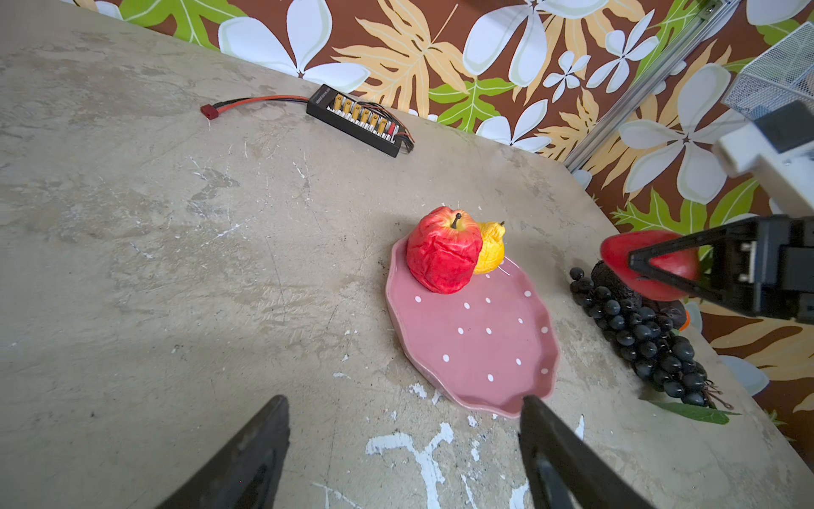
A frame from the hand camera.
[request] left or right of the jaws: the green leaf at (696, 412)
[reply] Right
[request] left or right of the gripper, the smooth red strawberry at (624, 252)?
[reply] Right
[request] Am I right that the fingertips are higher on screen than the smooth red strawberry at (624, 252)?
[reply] No
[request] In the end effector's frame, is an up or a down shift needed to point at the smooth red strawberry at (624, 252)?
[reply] Down
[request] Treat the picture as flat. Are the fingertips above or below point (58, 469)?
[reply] Above
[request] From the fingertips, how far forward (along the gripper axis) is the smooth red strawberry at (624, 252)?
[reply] 16.8 cm
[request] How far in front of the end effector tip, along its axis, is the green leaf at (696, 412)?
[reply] 14.4 cm
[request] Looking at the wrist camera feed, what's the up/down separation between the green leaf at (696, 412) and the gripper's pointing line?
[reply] 20.5 cm down
